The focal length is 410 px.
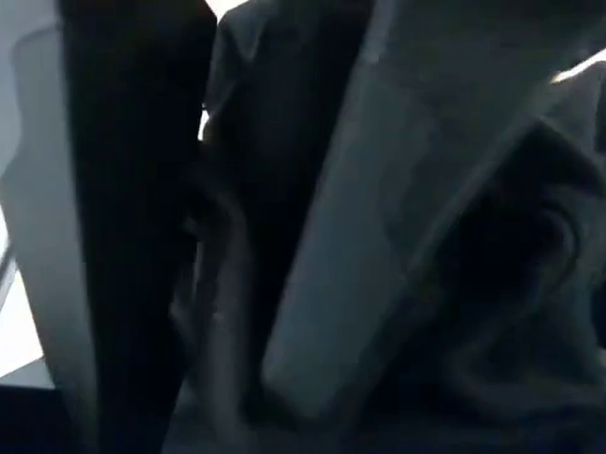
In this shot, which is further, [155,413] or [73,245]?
[155,413]

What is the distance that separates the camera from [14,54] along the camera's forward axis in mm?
45

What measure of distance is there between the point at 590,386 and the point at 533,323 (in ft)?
0.047

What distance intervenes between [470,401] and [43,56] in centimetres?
8.3

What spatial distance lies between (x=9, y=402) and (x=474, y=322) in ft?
0.236

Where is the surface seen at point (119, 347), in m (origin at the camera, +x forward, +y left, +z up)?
(0.064, 0.030, -0.019)

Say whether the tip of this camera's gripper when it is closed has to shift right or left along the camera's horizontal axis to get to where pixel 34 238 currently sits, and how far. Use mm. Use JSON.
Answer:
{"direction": "left", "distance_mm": 41}

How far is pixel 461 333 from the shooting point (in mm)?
76

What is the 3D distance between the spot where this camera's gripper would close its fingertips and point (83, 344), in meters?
0.063

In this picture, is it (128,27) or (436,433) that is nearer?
(128,27)

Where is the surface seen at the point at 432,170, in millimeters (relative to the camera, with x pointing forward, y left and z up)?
(48, -15, 6)

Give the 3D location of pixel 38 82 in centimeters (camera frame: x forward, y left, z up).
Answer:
(4.6, 3.1, 1.7)

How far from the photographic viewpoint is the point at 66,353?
0.059 metres

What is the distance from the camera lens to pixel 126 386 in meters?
0.065

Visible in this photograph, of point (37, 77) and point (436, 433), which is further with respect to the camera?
point (436, 433)

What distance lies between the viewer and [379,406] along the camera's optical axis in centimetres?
7.2

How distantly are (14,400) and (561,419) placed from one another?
0.078m

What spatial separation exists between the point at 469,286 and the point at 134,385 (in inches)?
2.49

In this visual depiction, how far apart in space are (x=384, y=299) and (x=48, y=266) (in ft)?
0.153

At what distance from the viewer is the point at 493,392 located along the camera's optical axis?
74 mm

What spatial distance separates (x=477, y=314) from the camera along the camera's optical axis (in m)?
0.077

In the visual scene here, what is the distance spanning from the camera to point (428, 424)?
0.236ft

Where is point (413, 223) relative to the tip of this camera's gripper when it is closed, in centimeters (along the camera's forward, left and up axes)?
(-5.8, -0.9, 2.0)

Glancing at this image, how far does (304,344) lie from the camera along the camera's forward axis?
2.30 inches
